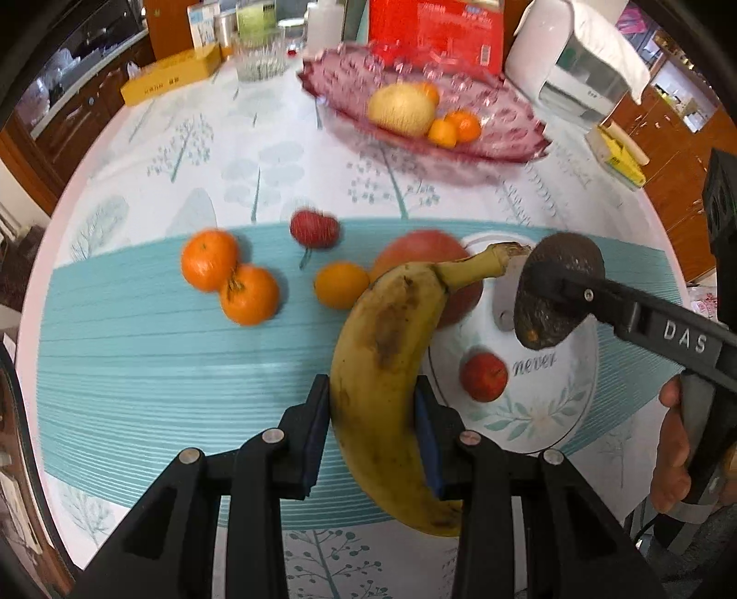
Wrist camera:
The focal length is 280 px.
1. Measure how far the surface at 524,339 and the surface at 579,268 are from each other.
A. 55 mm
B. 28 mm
A
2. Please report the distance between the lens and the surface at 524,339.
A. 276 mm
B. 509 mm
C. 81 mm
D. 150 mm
D
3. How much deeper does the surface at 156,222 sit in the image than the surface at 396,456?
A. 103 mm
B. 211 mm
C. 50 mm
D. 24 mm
A
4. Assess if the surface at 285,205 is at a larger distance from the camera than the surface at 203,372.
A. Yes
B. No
A
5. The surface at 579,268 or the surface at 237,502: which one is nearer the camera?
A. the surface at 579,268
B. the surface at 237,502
B
